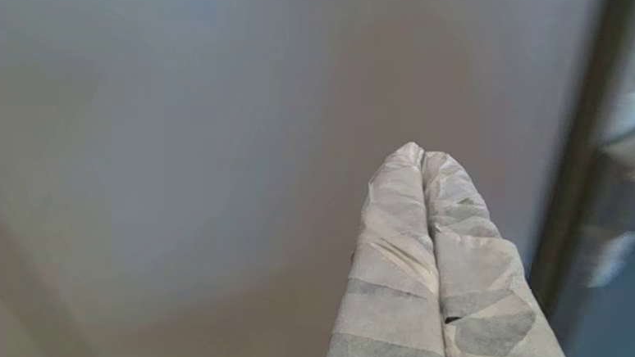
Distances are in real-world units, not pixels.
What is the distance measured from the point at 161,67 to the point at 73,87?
0.05 m

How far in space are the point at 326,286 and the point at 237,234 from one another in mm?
136

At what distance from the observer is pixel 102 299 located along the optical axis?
40.8 cm

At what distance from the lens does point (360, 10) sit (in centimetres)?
37.6

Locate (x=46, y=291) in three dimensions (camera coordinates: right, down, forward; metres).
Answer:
(-0.182, 0.077, 0.382)

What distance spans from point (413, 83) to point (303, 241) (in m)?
0.17

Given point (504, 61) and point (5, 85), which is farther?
point (504, 61)

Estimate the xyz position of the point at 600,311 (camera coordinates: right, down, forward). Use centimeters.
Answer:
(40.9, 19.3, 74.2)

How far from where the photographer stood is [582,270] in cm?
67.7

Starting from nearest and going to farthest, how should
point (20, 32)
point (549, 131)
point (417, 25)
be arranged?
point (20, 32)
point (417, 25)
point (549, 131)

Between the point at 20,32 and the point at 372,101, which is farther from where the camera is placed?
the point at 372,101

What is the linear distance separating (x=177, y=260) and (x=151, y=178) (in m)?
0.08

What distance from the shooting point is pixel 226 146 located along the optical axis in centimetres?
38.9

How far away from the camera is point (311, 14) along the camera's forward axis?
36.1 cm

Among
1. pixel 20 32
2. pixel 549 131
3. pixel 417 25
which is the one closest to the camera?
pixel 20 32

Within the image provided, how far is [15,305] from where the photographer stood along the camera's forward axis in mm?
376

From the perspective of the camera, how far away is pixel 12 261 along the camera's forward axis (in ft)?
1.18

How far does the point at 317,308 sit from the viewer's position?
0.55 meters

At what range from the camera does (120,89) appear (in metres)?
0.33

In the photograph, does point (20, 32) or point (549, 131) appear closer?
point (20, 32)

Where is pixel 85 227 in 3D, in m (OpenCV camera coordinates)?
(-0.151, 0.032, 0.370)

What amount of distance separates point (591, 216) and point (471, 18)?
1.127ft
